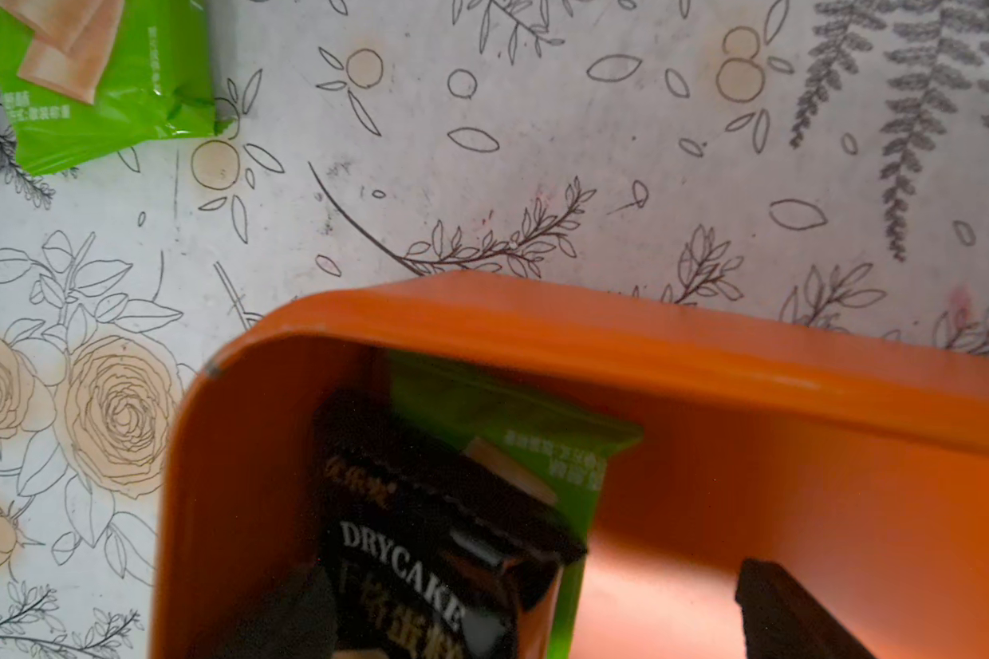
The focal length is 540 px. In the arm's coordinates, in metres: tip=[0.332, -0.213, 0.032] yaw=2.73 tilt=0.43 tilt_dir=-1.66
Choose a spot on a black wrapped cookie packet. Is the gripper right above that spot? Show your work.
Black wrapped cookie packet: pixel (414, 546)
Spot straight below the gripper: (525, 587)
Gap right in the image ≈ -0.017 m
Gap up in the image ≈ 0.011 m
Image right, in the arm's axes = (cos(yaw), sin(yaw)) = (cos(2.73), sin(2.73)) = (-0.916, 0.400)
Image up, in the arm's axes = (-sin(yaw), cos(yaw)) = (-0.400, -0.916)
Move = gap right × image right + gap up × image up = -0.017 × (-0.916, 0.400) + 0.011 × (-0.400, -0.916) = (0.011, -0.017) m
Target = tip + move = (0.332, -0.213) + (0.011, -0.017) = (0.343, -0.230) m
Length of the move = √(0.011² + (-0.017)²) = 0.02025 m
Lined up (within 0.02 m)? 0.02025 ≥ 0.02, so no
